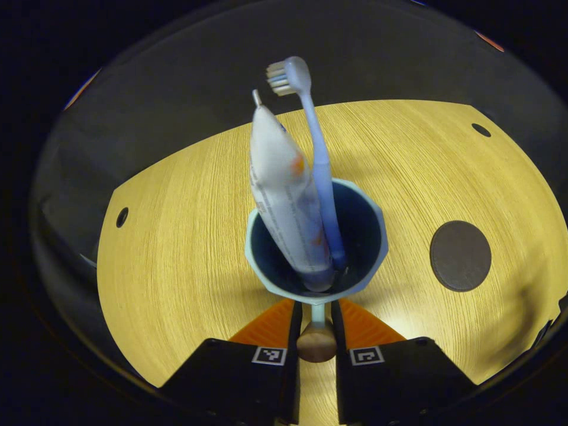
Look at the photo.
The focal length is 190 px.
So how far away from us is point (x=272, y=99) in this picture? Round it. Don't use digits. Twenty-eight centimetres
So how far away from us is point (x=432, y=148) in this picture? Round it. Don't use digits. Twenty-five centimetres
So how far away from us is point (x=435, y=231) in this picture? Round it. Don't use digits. Nineteen centimetres
